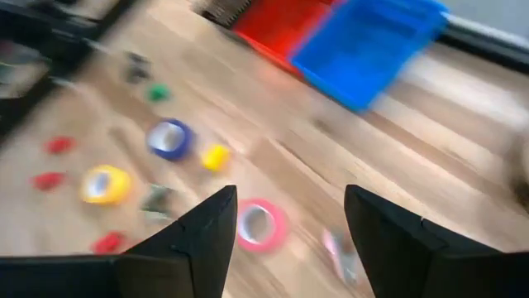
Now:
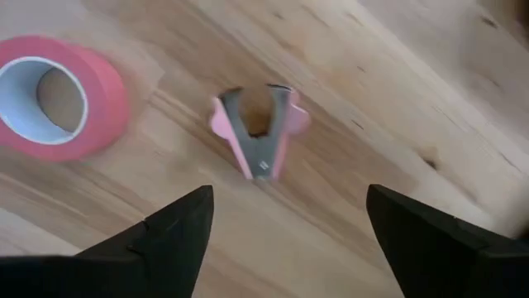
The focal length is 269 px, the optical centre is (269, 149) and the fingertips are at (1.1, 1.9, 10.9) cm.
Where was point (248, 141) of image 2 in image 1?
[343, 258]
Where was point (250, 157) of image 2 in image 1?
[342, 266]
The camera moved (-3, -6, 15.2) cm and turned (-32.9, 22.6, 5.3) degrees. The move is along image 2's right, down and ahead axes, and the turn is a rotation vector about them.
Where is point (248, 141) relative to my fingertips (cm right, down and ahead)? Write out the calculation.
In image 1: (343, 258)
Lens distortion: small
Corrected for the turn = (343, 258) rotated by (32.9, -22.6, -5.3) degrees = (233, 93)
Parallax in y = 93 - 141 = -48 px
Pixels from centre = 93 - 149 = -56 px
Depth = (focal length * move down - pixels from centre * move ahead) / parallax = (269 * (-6) - (-56) * 15.2) / (-48) = (-1614 - (-851.2)) / (-48) = -762.8 / (-48) = 15.9 cm
Right of the camera = (x - centre x) * depth / focal length = (248 - 269) * 15.9 / 269 = -1.2 cm
Down from the camera = (y - centre y) * depth / focal length = (141 - 149) * 15.9 / 269 = -0.5 cm
From the fingertips = (right, down, depth) - fingertips = (-1.2, -0.5, 15.9) - (1.1, 1.9, 10.9) = (-2.3, -2.4, 5.0) cm
Between the fingers? no
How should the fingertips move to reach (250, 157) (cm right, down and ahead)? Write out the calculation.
In image 1: (342, 266)
Lens distortion: small
Corrected for the turn = (342, 266) rotated by (32.9, -22.6, -5.3) degrees = (233, 100)
Parallax in y = 100 - 157 = -57 px
Pixels from centre = 100 - 149 = -49 px
Depth = (focal length * move down - pixels from centre * move ahead) / parallax = (269 * (-6) - (-49) * 15.2) / (-57) = (-1614 - (-744.8)) / (-57) = -869.2 / (-57) = 15.2 cm
Right of the camera = (x - centre x) * depth / focal length = (250 - 269) * 15.2 / 269 = -1.1 cm
Down from the camera = (y - centre y) * depth / focal length = (157 - 149) * 15.2 / 269 = 0.5 cm
From the fingertips = (right, down, depth) - fingertips = (-1.1, 0.5, 15.2) - (1.1, 1.9, 10.9) = (-2.2, -1.4, 4.3) cm
Between the fingers? no
